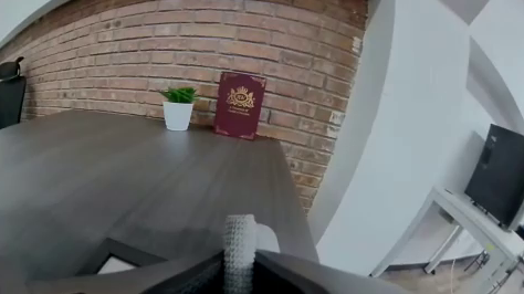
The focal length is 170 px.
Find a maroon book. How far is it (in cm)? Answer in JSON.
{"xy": [240, 94], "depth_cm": 53.8}
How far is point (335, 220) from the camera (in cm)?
56.2
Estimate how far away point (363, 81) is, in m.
0.474
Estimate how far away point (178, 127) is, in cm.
56.3
